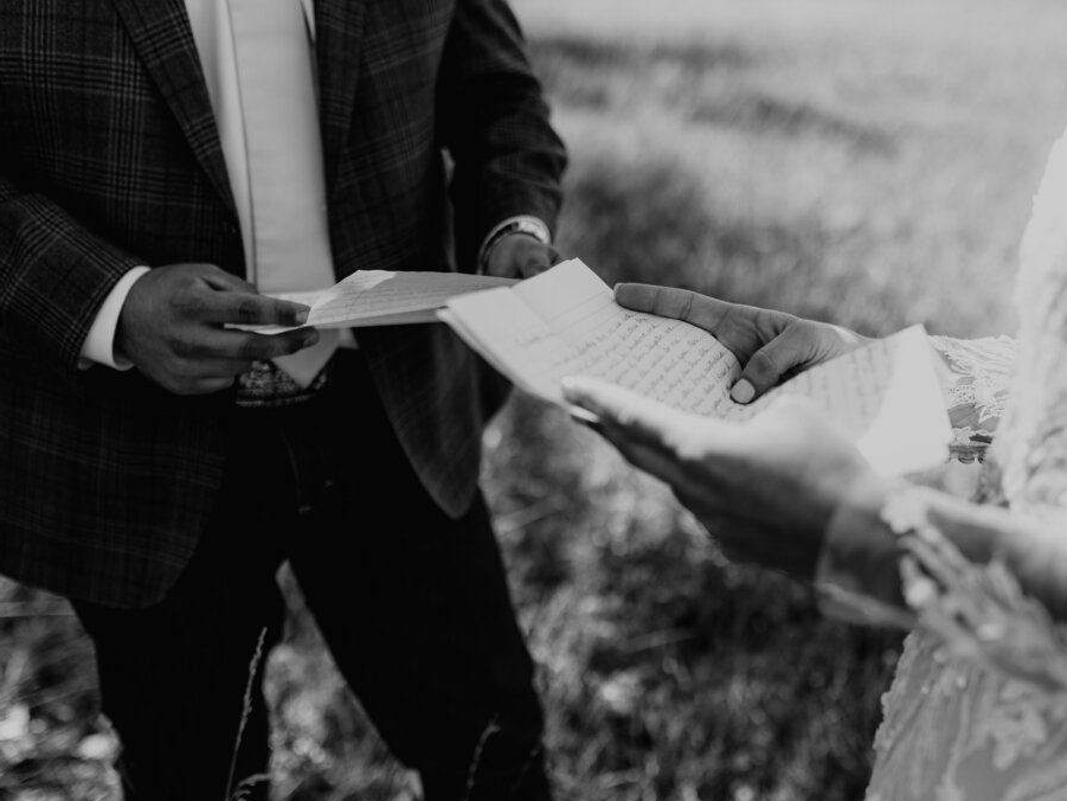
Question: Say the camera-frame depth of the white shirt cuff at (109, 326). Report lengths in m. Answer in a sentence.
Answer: The camera's distance to the white shirt cuff at (109, 326) comes out to 1.56 meters.

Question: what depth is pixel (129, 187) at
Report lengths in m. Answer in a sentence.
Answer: Pixel (129, 187) sits 1.60 meters from the camera.

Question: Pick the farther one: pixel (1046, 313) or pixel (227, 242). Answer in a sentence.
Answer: Of pixel (1046, 313) and pixel (227, 242), the camera is farther from pixel (227, 242).

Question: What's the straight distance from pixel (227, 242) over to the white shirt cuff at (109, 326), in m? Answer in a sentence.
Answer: The straight-line distance between pixel (227, 242) and the white shirt cuff at (109, 326) is 0.15 meters.

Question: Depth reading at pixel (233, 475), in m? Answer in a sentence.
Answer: Judging by eye, pixel (233, 475) is 1.73 meters from the camera.

